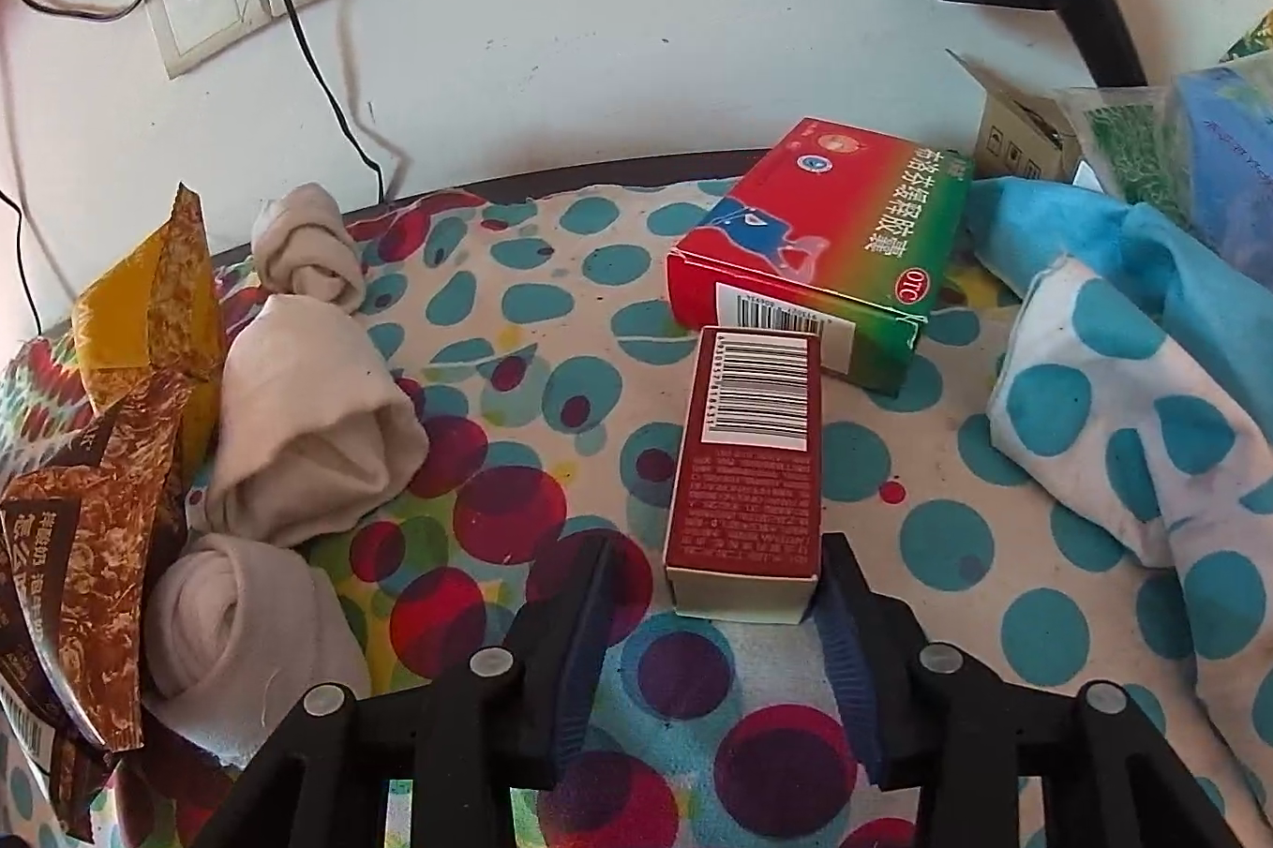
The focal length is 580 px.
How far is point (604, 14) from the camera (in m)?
0.208
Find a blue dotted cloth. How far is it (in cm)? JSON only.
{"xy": [1171, 425], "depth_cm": 10.4}
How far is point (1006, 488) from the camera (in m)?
0.136
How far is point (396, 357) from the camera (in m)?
0.179
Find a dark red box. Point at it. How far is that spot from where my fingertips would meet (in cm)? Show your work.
Where the fingertips would meet: at (712, 564), depth ~ 12.9 cm
Dark red box: at (746, 482), depth ~ 11.1 cm
Forward = object depth - fingertip depth = 11.1 - 12.9 = -1.8 cm
Right of the fingertips ~ 0.6 cm
Down from the fingertips ~ -2.2 cm
Total distance = sqrt(forward**2 + right**2 + down**2) = sqrt((-1.8)**2 + 0.6**2 + (-2.2)**2) = 2.9 cm
